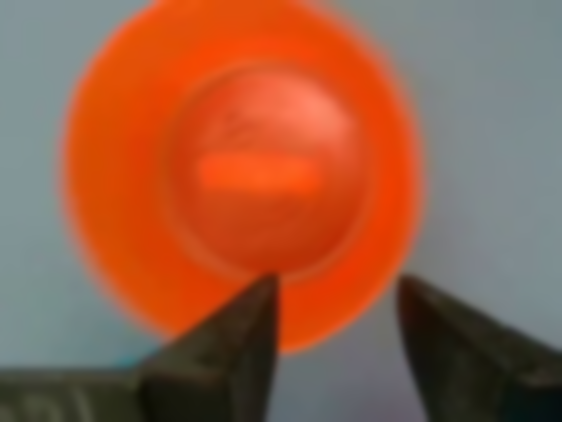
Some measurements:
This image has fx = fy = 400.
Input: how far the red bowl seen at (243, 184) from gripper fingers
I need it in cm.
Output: The separation between the fingertips and the red bowl seen at (243, 184) measures 6.9 cm.
